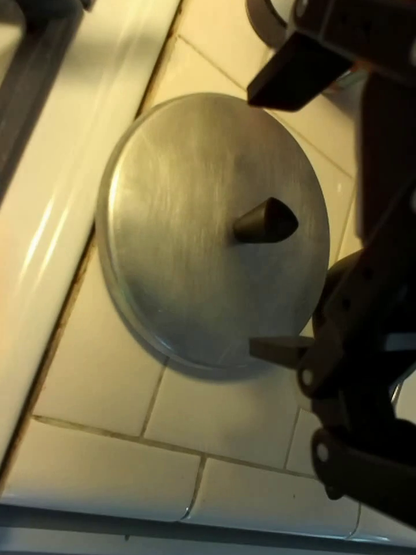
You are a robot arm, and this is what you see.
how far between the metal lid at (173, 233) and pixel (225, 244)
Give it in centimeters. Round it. 3 centimeters.
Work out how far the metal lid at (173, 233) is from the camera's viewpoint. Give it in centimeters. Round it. 21 centimeters.
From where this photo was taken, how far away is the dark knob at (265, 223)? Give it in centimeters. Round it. 20 centimeters.
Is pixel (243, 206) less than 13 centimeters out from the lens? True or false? False.
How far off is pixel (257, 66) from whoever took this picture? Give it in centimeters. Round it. 28 centimeters.
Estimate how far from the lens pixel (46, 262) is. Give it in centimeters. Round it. 21 centimeters.
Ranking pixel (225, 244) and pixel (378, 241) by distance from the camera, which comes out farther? Pixel (225, 244).
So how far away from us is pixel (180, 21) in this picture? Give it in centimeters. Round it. 26 centimeters.
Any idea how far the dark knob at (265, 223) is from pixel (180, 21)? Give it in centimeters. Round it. 14 centimeters.
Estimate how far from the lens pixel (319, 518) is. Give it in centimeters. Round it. 29 centimeters.
